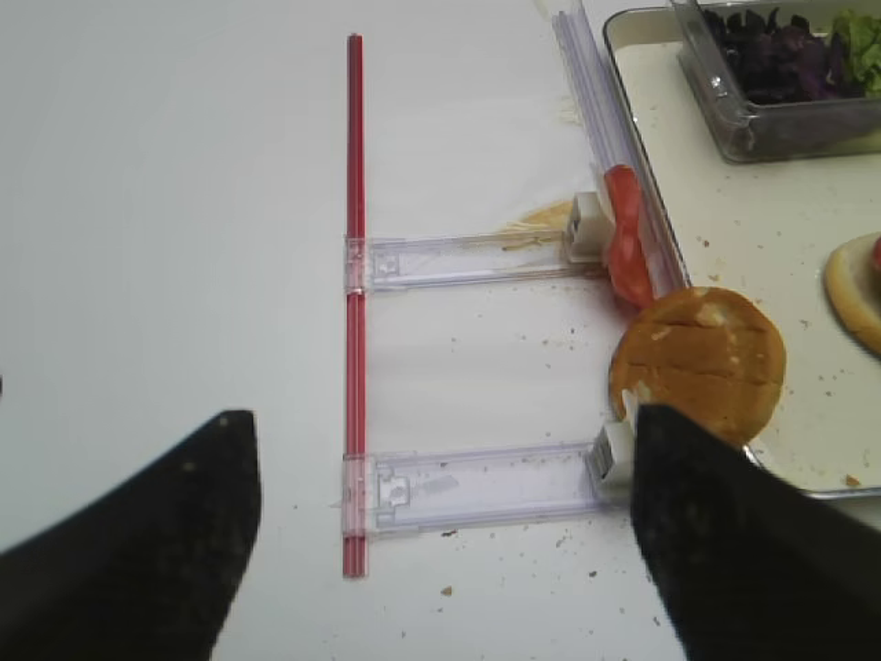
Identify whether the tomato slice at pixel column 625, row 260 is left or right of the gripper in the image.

The answer is right.

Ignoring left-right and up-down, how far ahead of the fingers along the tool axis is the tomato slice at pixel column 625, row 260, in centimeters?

Approximately 24 centimeters.

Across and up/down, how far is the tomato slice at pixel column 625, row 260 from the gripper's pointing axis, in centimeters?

It's 10 centimeters to the right and 4 centimeters down.

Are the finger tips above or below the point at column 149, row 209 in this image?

In the image, the finger tips are below the point at column 149, row 209.

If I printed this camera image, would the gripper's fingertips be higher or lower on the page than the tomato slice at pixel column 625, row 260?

The gripper's fingertips are lower in the camera image.

